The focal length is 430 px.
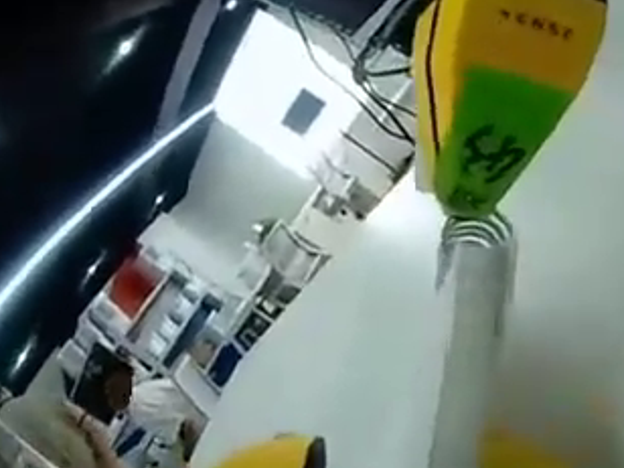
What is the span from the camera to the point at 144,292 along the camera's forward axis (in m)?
5.016

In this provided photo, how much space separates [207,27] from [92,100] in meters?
1.448

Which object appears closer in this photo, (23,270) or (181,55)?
(23,270)

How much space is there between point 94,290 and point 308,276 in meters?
2.998

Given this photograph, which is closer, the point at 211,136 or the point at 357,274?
the point at 357,274

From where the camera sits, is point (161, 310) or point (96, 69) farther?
point (161, 310)

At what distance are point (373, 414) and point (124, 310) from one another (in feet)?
16.882

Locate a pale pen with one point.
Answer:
[448, 369]

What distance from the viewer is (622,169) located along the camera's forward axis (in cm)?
14.4

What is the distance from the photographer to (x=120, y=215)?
4.966 m

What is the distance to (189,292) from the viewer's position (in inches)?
207.87

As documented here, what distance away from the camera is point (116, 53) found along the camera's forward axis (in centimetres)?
315.6

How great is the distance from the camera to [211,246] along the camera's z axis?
228.76 inches

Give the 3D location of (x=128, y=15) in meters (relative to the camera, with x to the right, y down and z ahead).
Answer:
(-1.573, -1.739, 2.943)

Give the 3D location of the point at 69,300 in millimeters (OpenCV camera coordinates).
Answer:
(-3021, 794, 4631)

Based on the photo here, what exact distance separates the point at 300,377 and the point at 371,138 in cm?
430.6

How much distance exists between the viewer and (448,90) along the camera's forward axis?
5.9 centimetres

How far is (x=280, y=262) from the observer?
3676mm
